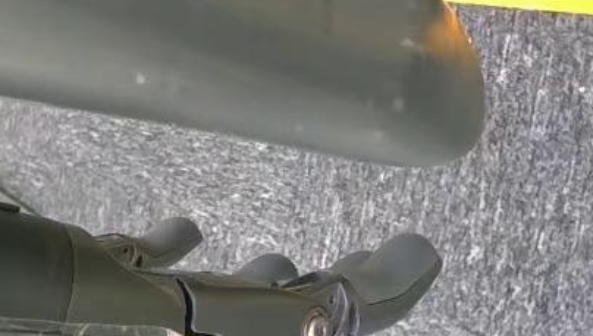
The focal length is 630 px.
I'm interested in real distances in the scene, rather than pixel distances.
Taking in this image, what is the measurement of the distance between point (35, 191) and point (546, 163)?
2.426 feet

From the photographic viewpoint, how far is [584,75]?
0.50m

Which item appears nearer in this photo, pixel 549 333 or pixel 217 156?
pixel 549 333

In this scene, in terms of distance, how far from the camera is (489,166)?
553 mm

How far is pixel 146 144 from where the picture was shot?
31.66 inches

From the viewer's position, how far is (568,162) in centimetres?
51.6

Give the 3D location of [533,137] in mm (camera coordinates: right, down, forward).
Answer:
(195, -27, 531)

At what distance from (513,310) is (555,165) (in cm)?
12.7

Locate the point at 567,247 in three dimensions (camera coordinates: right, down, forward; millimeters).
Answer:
(214, 62, 521)

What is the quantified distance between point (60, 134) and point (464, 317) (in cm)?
62.0

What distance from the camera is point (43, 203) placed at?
0.94m

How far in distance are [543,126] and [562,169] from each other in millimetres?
37

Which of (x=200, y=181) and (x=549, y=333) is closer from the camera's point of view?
(x=549, y=333)

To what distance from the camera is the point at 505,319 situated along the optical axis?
0.55 m

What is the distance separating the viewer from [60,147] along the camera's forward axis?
909mm

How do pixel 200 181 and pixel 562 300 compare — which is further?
pixel 200 181

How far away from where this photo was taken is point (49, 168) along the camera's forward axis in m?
0.93

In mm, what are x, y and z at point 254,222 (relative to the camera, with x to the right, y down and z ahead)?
(-47, 58, 706)

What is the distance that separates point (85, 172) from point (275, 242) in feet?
1.11

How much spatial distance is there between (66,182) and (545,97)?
2.178 ft

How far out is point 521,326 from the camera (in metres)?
0.55
